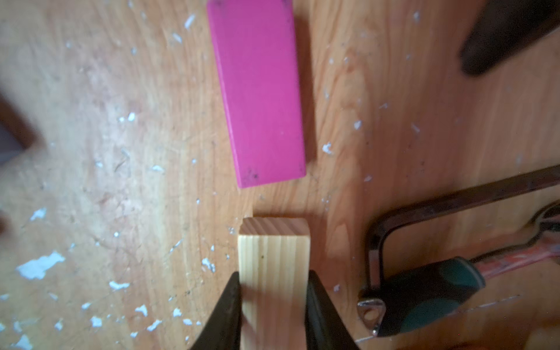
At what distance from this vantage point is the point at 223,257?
0.10m

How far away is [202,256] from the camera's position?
10.3 centimetres

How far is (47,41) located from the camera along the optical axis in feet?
0.23

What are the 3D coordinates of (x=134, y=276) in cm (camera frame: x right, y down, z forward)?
(-7.2, 5.1, 10.1)

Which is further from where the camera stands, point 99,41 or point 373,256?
point 373,256

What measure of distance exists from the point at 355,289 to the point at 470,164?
3.61 inches

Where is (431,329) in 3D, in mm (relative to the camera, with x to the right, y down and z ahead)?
(110, 104, 137)

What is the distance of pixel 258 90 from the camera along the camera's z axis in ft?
0.23

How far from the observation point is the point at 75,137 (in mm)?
81

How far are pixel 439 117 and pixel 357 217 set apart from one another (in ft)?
0.20

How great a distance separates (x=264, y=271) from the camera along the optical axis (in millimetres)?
83

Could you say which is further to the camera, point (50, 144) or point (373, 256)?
point (373, 256)

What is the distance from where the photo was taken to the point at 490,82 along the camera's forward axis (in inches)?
3.86

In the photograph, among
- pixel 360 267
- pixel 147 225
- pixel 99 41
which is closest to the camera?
pixel 99 41

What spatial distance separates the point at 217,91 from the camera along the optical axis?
0.09 meters

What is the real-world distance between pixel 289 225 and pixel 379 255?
0.06m

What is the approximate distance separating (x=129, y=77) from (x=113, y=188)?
1.82 inches

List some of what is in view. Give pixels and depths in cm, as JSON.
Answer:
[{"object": "dark bent bar", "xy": [454, 200], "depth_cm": 10.7}, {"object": "plain wood block", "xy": [274, 251], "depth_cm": 8.1}, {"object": "magenta block", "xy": [260, 91], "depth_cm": 7.1}, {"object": "green-handled ratchet", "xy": [433, 290], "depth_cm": 10.1}]
